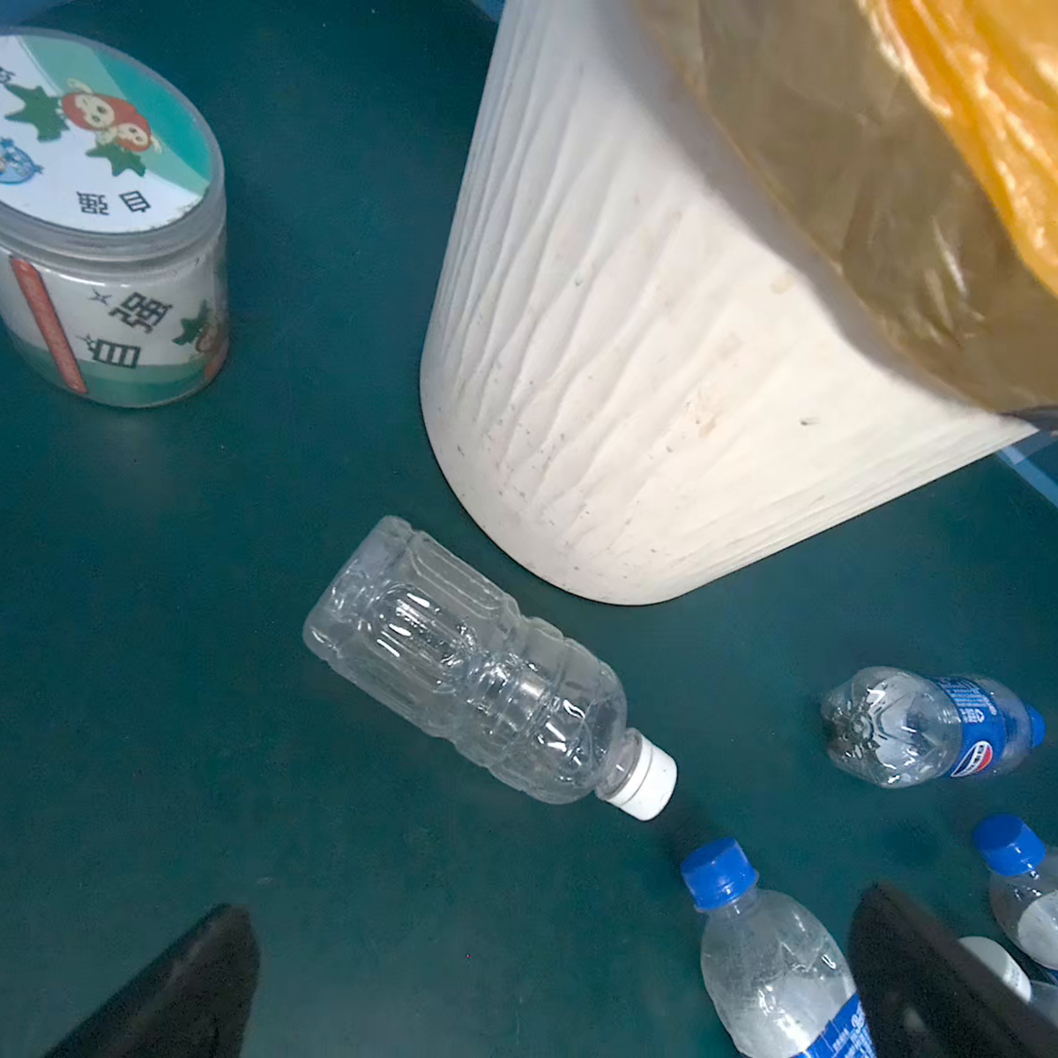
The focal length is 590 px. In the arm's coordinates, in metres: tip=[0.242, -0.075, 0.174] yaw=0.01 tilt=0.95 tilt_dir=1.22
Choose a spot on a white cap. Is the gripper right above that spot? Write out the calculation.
White cap: pixel (640, 799)
Spot straight below the gripper: (359, 863)
Offset right in the picture: about 0.104 m
Offset up in the picture: about 0.022 m
Picture right, in the arm's axes = (cos(yaw), sin(yaw)) = (cos(0.01), sin(0.01)) = (1.000, 0.010)
Picture up, in the arm's axes = (-sin(yaw), cos(yaw)) = (-0.010, 1.000)
Move = offset right * picture right + offset up * picture up = 0.104 * (1.000, 0.010) + 0.022 * (-0.010, 1.000) = (0.104, 0.023) m
Goal = tip + move = (0.242, -0.075) + (0.104, 0.023) = (0.346, -0.052) m
Length of the move = sqrt(0.104^2 + 0.023^2) = 0.107 m
Lined up (within 0.02 m)? 0.107 >= 0.02, so no
